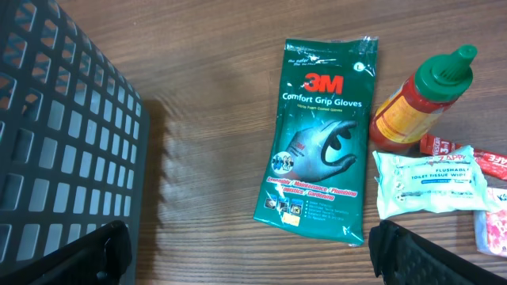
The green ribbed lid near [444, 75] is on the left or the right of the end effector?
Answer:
Right.
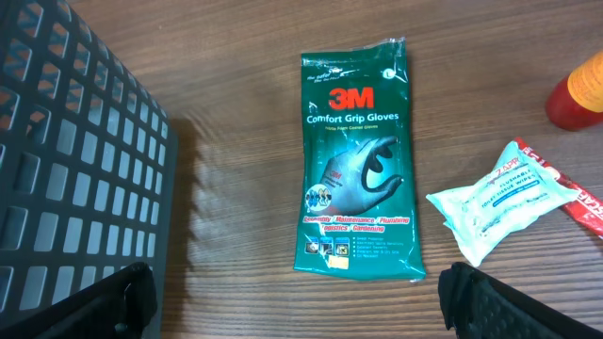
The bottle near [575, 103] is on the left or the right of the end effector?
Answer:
Right.
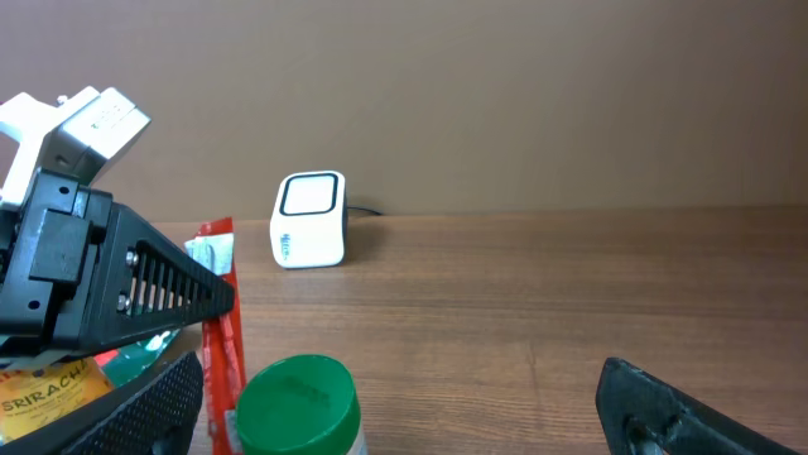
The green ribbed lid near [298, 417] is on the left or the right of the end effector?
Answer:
Left.
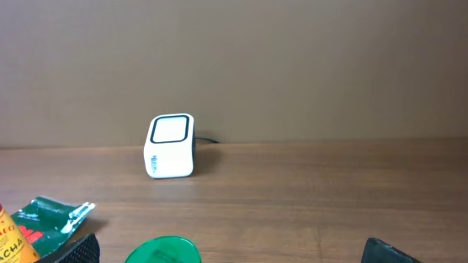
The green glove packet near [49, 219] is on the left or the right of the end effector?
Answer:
Left.
